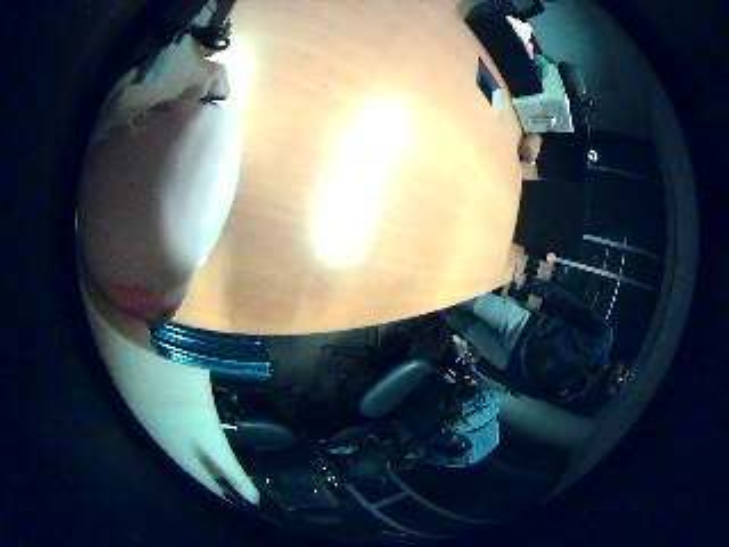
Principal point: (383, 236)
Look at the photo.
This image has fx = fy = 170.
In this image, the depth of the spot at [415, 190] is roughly 260 millimetres.
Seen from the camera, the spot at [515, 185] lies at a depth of 535 millimetres.
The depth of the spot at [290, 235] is 173 millimetres.
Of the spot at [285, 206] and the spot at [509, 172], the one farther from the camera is the spot at [509, 172].
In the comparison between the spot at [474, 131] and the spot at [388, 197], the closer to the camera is the spot at [388, 197].
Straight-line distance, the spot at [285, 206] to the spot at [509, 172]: 631 millimetres.
